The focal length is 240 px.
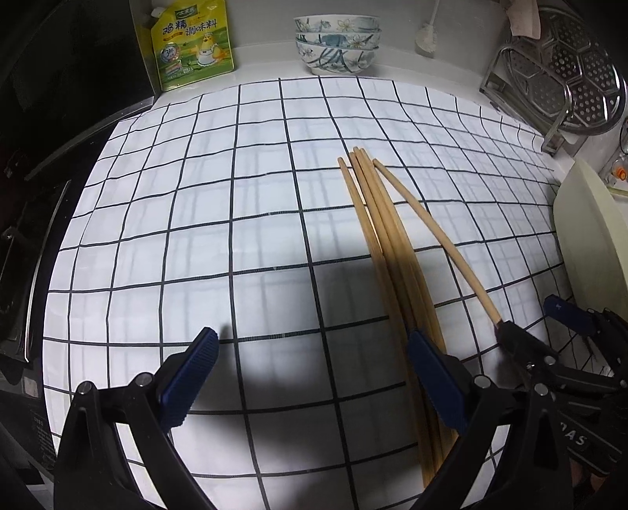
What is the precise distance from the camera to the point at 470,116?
9.44 inches

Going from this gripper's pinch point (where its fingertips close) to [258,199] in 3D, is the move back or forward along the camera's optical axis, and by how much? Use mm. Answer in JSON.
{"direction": "forward", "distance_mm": 29}

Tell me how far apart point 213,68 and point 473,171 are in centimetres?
39.4

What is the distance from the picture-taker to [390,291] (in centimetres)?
13.4

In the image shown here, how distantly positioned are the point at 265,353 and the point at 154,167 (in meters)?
0.191

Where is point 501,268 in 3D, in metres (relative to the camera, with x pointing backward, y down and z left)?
(-0.147, 0.004, -0.149)

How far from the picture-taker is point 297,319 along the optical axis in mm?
127

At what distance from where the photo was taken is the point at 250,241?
0.146m

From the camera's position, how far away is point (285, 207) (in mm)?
158

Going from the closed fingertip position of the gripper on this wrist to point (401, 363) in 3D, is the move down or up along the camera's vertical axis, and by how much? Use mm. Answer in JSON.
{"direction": "down", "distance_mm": 20}

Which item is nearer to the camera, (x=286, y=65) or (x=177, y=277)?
(x=177, y=277)

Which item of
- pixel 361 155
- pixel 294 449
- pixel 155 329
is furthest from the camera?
pixel 361 155

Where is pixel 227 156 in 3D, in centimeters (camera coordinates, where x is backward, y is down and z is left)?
(-17.9, -9.0, 7.2)

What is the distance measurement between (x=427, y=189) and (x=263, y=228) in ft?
0.436

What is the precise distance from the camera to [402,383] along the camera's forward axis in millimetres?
113

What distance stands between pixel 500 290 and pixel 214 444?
0.211m

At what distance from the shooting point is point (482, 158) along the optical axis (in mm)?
209

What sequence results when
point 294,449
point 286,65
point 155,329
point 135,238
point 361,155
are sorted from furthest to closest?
1. point 286,65
2. point 361,155
3. point 135,238
4. point 155,329
5. point 294,449

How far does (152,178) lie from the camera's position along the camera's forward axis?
167 mm

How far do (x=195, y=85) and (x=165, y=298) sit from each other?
34.1 centimetres

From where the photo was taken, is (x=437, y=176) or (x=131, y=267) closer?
(x=131, y=267)

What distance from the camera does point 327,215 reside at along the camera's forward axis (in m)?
0.157

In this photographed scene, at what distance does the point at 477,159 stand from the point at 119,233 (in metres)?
0.355

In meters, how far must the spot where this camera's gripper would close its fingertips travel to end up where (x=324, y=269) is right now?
0.033

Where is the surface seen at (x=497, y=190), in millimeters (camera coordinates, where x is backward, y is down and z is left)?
(-187, -75, -190)

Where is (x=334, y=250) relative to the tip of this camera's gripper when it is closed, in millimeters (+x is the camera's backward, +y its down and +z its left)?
(-15, -42, -13)

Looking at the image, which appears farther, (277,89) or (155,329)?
(277,89)
